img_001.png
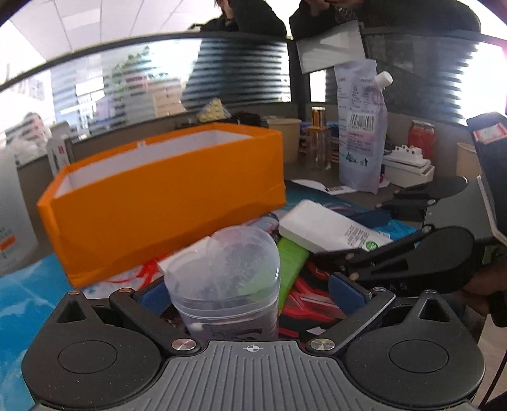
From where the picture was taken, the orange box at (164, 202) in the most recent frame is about 229 mm away.
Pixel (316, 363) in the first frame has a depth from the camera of 51 mm.
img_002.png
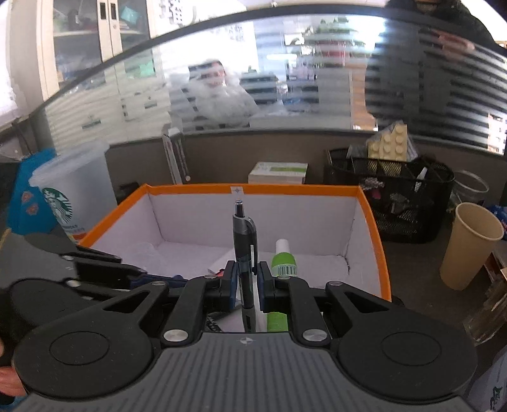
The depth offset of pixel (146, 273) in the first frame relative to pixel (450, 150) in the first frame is -142 mm.
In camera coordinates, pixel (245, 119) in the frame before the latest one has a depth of 549 mm.
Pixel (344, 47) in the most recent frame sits 279 mm from the camera.
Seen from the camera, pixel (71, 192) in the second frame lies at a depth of 293 mm.
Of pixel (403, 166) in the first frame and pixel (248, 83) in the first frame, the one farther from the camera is pixel (248, 83) in the first frame.
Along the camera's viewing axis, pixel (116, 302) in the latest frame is 68 mm out.
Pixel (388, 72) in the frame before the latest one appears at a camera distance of 425 mm.
